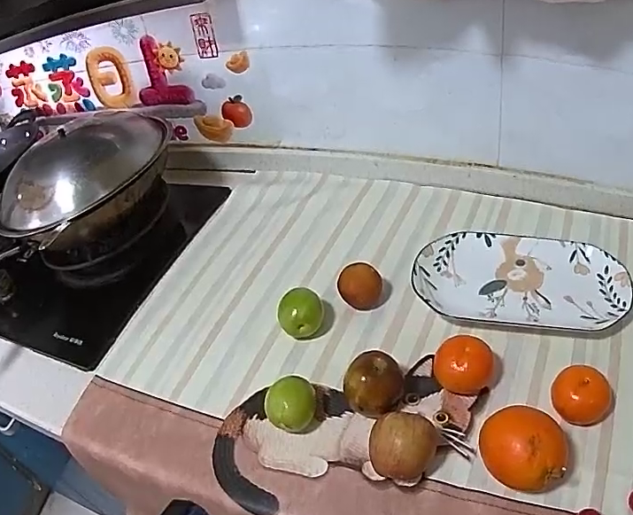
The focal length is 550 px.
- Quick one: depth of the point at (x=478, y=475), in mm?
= 478
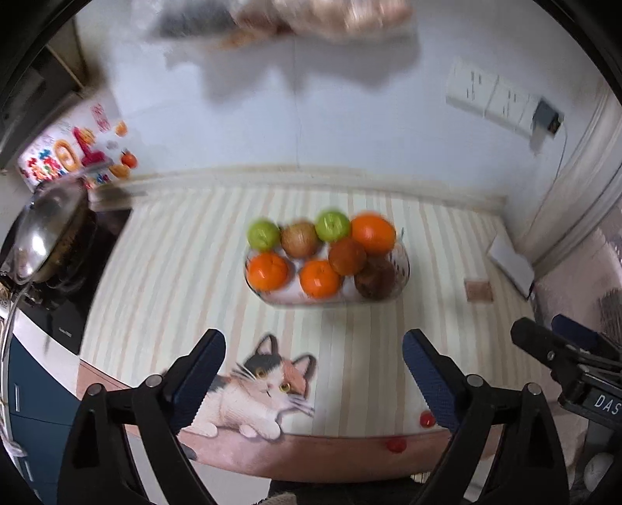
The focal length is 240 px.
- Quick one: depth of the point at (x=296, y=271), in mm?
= 404
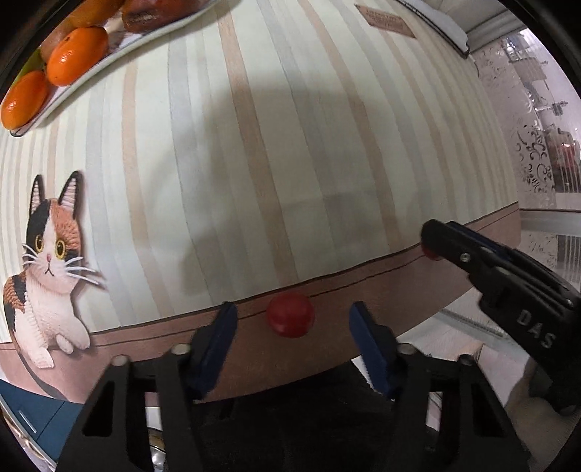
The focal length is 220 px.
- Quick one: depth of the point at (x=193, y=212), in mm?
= 127
